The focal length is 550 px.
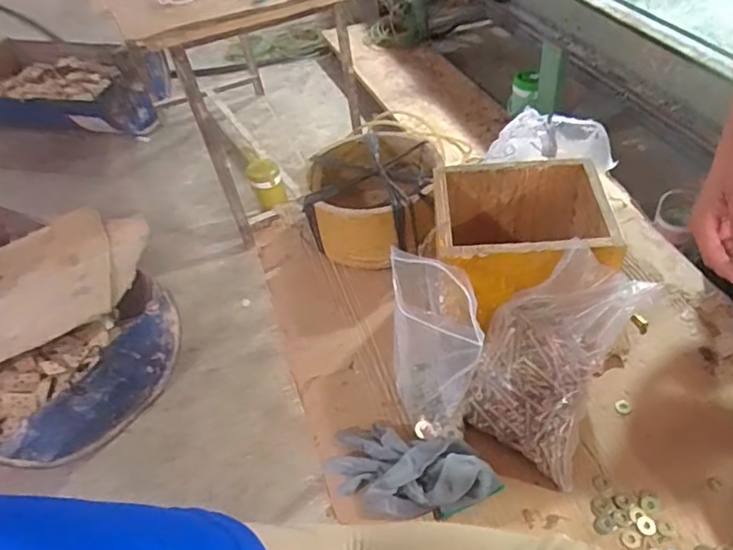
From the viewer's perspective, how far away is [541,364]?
58.4 cm

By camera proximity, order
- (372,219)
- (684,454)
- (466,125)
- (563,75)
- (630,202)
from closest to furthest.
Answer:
(684,454) < (372,219) < (630,202) < (563,75) < (466,125)

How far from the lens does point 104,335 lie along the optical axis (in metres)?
1.88

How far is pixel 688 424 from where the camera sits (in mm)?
604

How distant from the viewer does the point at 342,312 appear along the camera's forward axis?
2.706 ft

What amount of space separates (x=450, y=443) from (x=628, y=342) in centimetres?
28.8

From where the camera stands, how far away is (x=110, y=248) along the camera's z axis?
2.13m

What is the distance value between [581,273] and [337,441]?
34.4cm

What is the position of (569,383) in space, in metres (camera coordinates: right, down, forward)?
(0.225, 0.119, 0.570)

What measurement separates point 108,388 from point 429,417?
136.6 cm

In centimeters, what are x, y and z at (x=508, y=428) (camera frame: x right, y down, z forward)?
(15.8, 17.0, 57.6)

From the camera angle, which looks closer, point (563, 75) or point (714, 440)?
point (714, 440)

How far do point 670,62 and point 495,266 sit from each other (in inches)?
67.64

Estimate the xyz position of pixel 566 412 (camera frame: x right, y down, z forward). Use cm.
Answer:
(22.0, 15.0, 56.3)

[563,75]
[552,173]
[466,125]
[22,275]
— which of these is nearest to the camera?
[552,173]

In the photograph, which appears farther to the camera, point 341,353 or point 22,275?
point 22,275

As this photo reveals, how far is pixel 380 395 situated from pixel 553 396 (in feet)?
0.74

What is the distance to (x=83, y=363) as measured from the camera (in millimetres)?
1812

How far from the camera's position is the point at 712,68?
66.06 inches

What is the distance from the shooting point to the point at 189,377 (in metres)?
1.87

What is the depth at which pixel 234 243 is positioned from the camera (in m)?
2.41

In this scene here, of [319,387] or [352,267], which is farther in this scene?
[352,267]

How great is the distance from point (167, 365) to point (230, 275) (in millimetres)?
491
